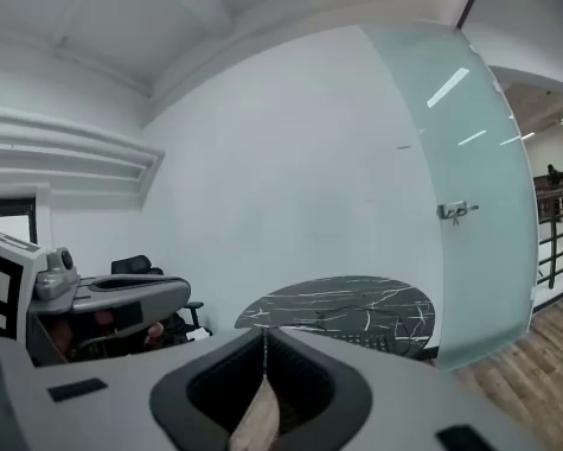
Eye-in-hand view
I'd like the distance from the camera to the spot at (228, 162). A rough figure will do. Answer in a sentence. It's 1.3 m away.
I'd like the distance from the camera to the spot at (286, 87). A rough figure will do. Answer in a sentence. It's 1.1 m away.
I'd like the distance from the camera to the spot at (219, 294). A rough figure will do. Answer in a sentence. It's 1.3 m away.
